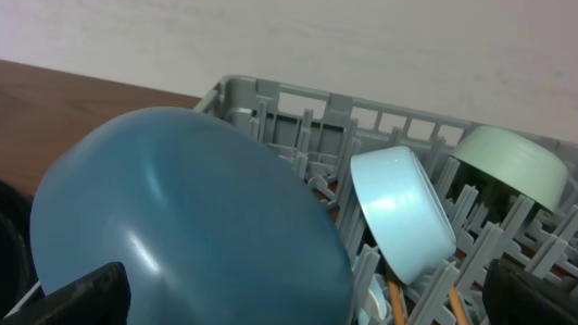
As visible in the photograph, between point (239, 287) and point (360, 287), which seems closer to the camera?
point (239, 287)

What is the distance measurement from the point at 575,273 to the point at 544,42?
35.6 cm

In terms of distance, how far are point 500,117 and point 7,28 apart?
0.83 metres

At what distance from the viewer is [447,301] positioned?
293 mm

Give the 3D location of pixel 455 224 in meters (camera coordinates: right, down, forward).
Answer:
(0.163, 0.060, 0.336)

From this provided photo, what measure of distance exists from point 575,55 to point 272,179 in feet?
1.88

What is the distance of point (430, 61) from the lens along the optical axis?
55.2 cm

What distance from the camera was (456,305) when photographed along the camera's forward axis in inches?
11.14

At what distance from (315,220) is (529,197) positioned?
220 mm

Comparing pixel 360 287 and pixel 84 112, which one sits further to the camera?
pixel 84 112

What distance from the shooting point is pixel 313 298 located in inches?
6.99

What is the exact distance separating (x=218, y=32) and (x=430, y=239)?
18.05 inches

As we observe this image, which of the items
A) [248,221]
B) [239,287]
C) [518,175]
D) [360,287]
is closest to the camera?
[239,287]

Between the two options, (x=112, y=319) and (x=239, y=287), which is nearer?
(x=112, y=319)

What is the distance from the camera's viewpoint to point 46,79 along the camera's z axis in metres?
0.58

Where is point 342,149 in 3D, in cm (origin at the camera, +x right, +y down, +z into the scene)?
(7.3, -1.7, 47.0)

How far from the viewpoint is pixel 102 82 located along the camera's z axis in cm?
60.4

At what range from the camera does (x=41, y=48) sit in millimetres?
602

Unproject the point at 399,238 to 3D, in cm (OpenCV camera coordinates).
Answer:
(8.0, 5.5, 25.2)

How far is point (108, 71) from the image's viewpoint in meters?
0.61

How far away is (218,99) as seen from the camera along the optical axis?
40.9cm

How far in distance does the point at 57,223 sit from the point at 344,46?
1.613ft

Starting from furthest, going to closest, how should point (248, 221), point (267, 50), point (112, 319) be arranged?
point (267, 50)
point (248, 221)
point (112, 319)
